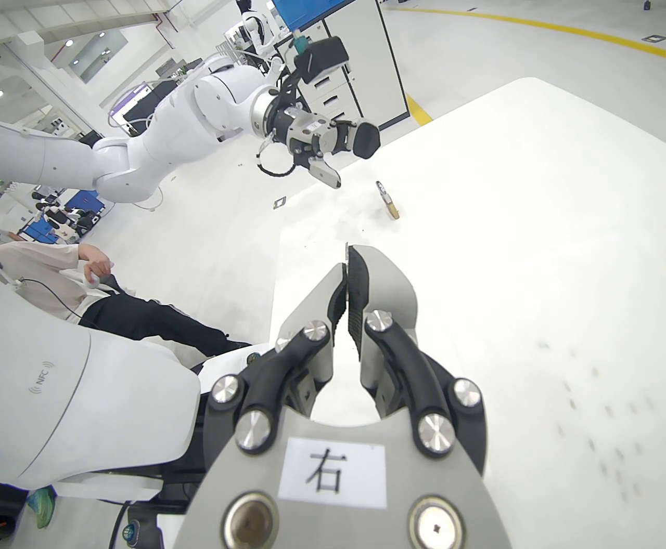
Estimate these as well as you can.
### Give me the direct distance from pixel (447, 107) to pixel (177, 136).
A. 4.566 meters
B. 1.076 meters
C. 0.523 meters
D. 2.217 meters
D. 2.217 meters

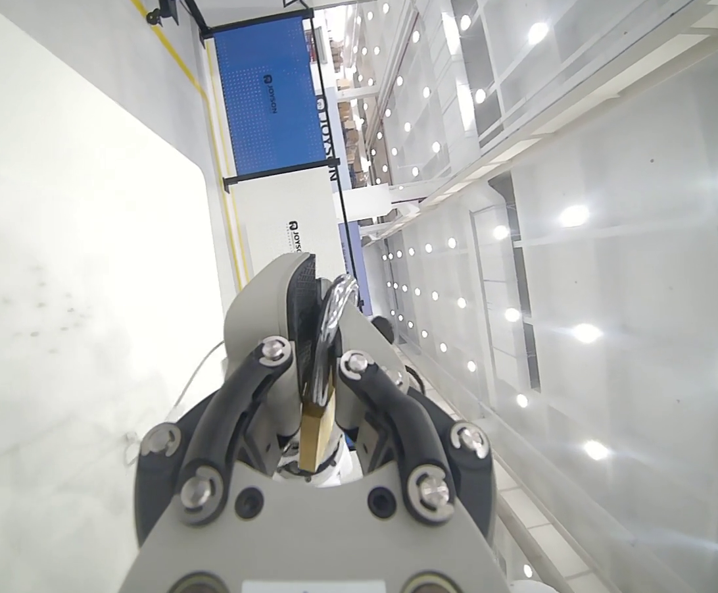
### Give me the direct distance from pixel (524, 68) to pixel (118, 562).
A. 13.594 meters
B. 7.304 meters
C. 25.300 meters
B. 7.304 meters

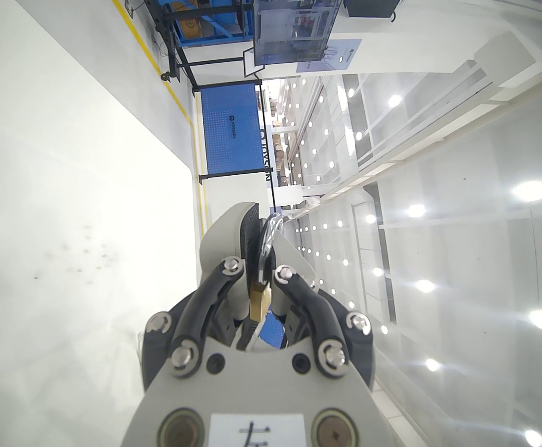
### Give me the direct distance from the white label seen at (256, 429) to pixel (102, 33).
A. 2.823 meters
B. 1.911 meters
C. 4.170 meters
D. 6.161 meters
B. 1.911 meters

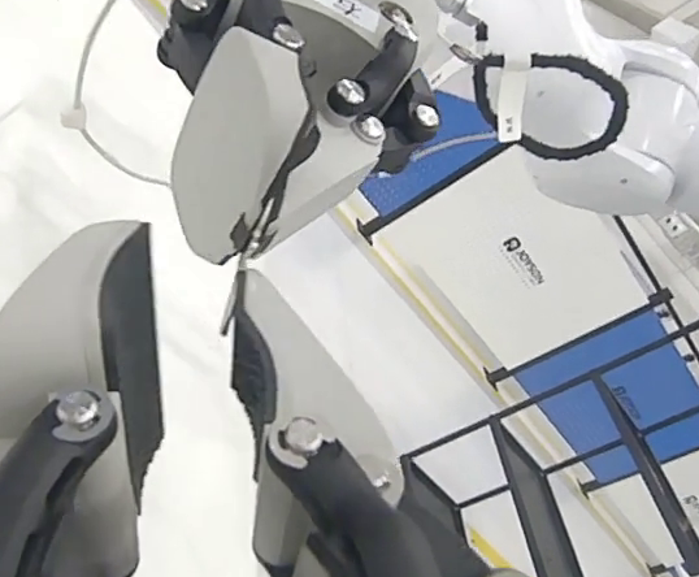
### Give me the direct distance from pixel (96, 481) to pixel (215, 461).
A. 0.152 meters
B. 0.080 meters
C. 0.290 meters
C. 0.290 meters

